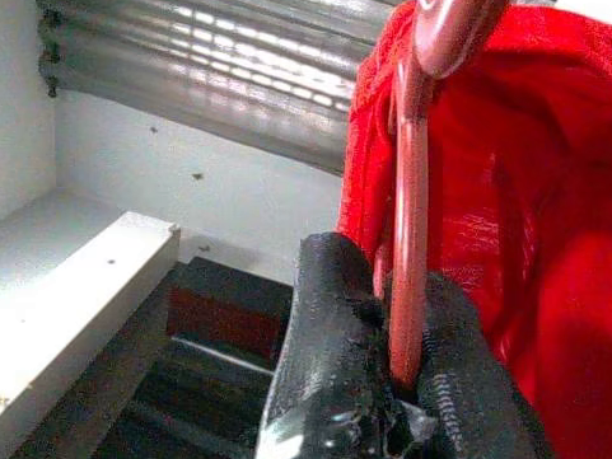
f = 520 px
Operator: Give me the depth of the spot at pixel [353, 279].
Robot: about 75mm
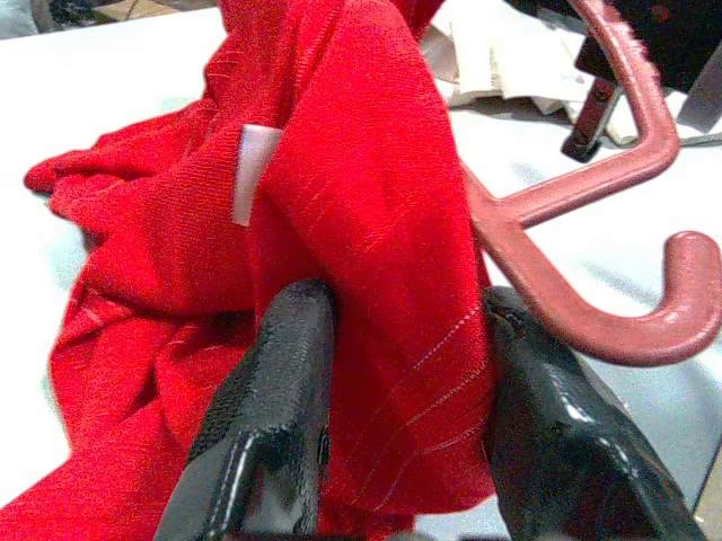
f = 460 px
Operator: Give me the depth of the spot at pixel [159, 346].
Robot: about 172mm
